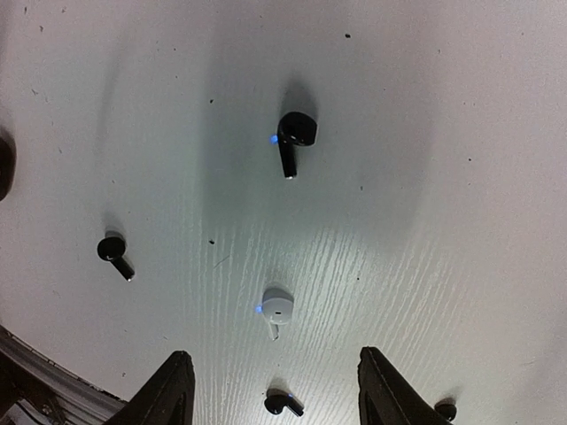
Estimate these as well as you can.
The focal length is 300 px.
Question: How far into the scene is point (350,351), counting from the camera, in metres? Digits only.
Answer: 0.173

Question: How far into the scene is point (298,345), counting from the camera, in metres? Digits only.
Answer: 0.178

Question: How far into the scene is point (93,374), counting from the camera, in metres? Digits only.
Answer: 0.232

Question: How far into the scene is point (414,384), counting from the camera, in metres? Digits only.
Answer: 0.174

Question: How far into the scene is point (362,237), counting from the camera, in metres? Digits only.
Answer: 0.152

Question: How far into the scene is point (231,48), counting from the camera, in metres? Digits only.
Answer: 0.136

